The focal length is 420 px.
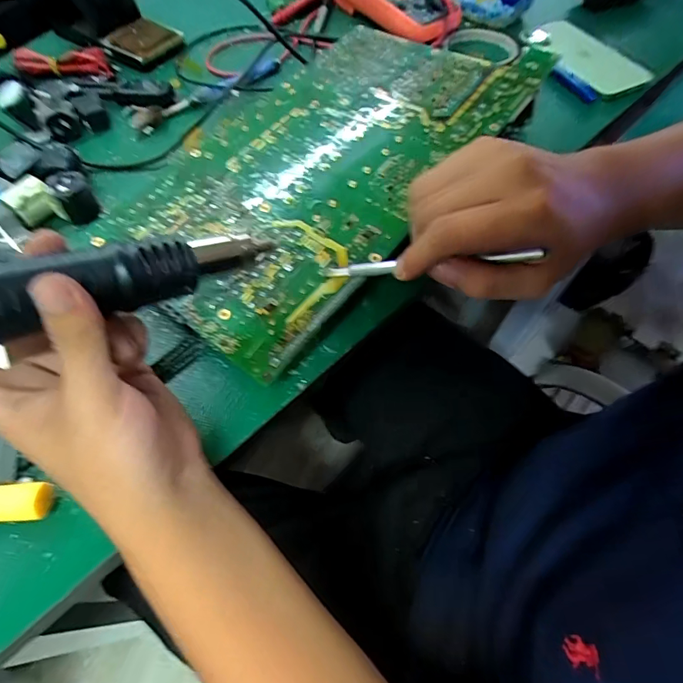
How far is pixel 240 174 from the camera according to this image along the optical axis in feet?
1.084

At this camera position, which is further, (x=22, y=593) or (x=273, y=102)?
(x=273, y=102)

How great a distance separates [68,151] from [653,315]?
1.476 m

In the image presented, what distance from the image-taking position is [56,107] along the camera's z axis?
408 mm

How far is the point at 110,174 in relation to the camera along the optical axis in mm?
393

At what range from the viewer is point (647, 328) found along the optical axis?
1.271 meters

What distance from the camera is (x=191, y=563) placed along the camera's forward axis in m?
0.196

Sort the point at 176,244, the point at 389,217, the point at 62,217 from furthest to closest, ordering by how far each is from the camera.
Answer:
the point at 62,217
the point at 389,217
the point at 176,244

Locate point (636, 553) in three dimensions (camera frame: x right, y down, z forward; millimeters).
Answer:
(149, 107, 212)

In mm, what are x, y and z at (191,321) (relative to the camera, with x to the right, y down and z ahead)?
(-97, -13, 271)

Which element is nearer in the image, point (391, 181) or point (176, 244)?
point (176, 244)

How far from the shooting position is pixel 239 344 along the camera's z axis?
10.26 inches

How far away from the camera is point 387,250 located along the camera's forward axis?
0.289 m

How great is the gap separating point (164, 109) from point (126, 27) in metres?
0.165

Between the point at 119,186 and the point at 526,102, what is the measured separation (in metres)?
0.365

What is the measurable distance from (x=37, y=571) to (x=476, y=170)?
1.032 ft

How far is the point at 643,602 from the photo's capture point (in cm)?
18.9

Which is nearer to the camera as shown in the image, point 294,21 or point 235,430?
point 235,430

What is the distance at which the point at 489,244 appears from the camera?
8.13 inches

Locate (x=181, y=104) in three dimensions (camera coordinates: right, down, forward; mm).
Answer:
(-167, -247, 436)

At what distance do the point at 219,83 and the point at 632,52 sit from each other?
0.529 m

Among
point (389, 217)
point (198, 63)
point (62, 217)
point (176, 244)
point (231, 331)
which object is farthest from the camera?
point (198, 63)

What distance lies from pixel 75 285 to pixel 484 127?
0.314 m
